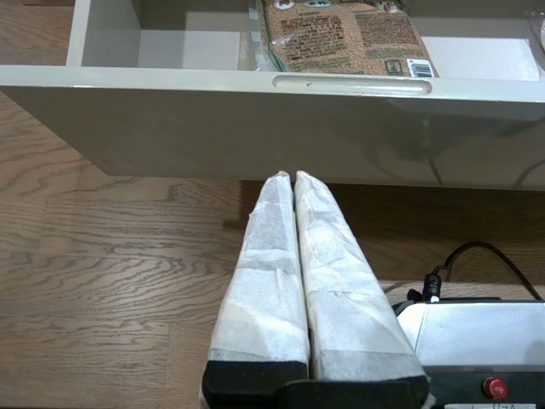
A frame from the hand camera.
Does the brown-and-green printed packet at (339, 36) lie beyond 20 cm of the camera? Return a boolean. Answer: true
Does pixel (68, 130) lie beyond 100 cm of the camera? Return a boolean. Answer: false
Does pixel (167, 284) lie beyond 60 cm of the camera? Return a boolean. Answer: true
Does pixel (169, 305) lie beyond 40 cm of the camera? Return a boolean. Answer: true
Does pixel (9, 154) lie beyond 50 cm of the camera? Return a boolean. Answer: true
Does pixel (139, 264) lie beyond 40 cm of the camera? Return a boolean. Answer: true
